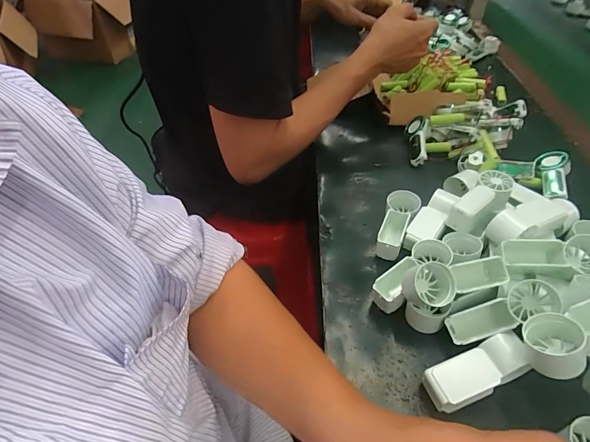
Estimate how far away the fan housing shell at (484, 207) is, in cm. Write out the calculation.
Opposite edges: (504, 173), (460, 231)
Physical size ~ 8.5 cm
Size in pixels = sqrt((504 - 460)**2 + (231 - 173)**2) = 73 px
Focal length ~ 380 px
Distance from the camera = focal length * physical size / size in pixels = 380 * 8.5 / 73 = 44.2 cm
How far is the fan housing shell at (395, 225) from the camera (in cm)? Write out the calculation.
Opposite edges: (409, 190), (378, 257)
Physical size ~ 8.8 cm
Size in pixels = sqrt((409 - 378)**2 + (257 - 190)**2) = 74 px
Distance from the camera = focal length * physical size / size in pixels = 380 * 8.8 / 74 = 45.2 cm
